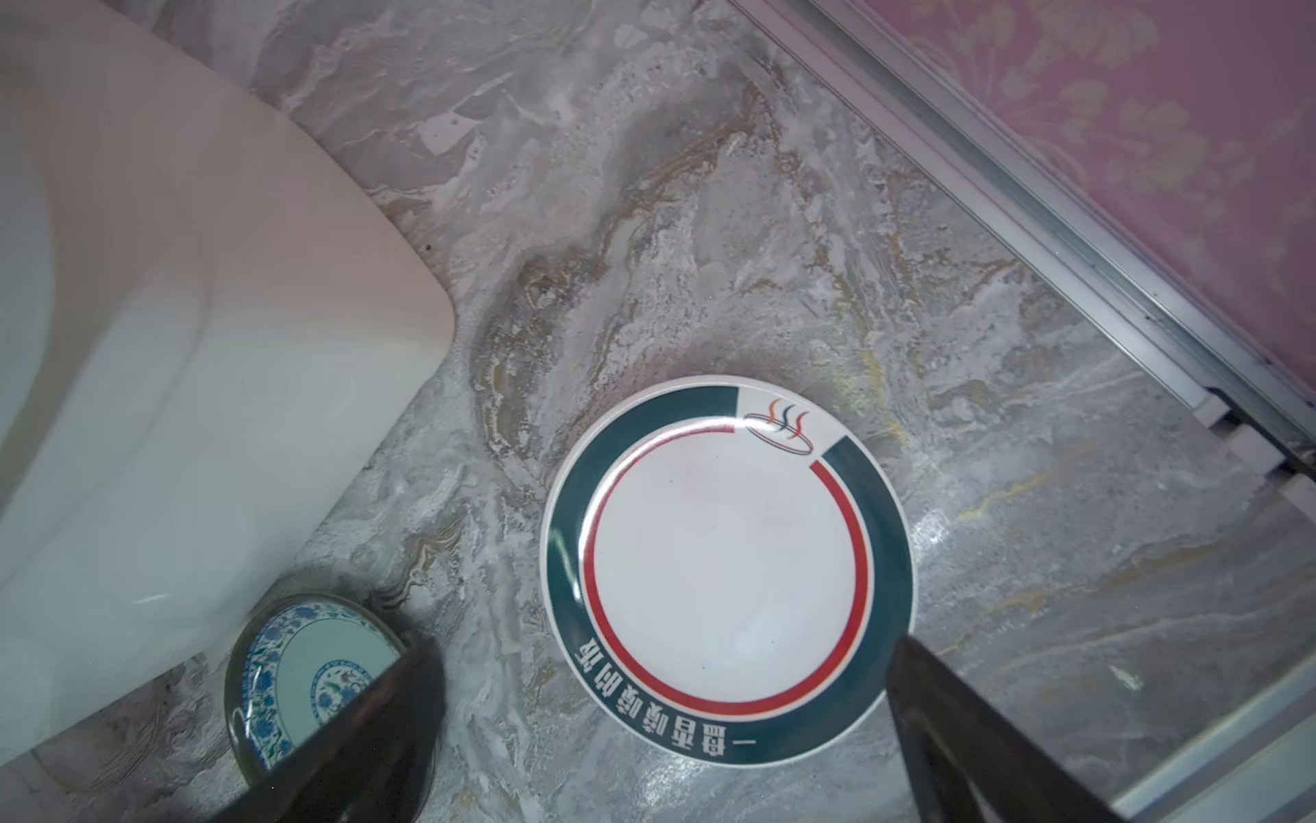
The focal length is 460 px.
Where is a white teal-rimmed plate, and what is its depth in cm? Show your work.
Pixel: (728, 570)
Edge pixels: (652, 744), (800, 397)
Size in the image = √((800 - 652)² + (744 - 397)²) = 377 px
Real size ≈ 18.2 cm
Distance = focal length · real size / size in the image = 460 · 18.2 / 377 = 22.2 cm
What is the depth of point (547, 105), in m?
0.245
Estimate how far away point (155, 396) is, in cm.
15.1
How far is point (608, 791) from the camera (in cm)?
26.5
